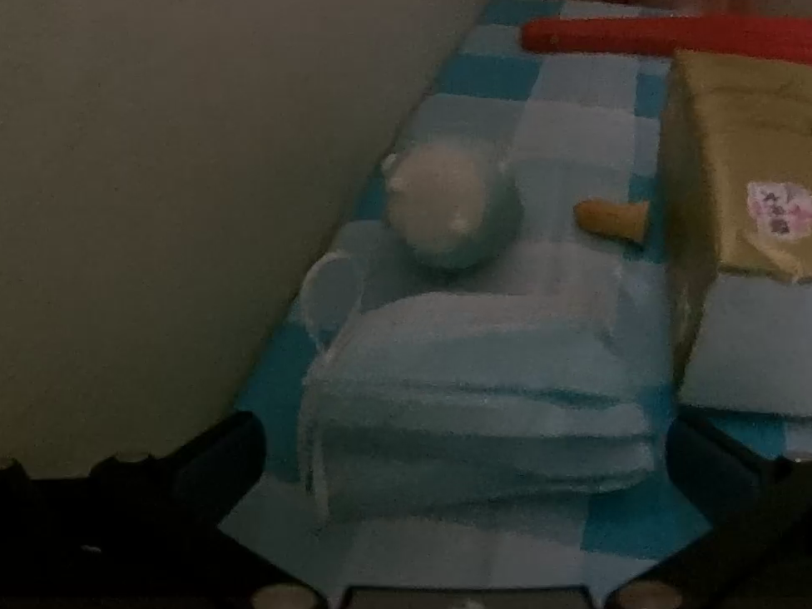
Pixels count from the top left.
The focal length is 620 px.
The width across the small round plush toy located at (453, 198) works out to 1.7 in.
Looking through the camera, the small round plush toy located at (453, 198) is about 7.4 in away.
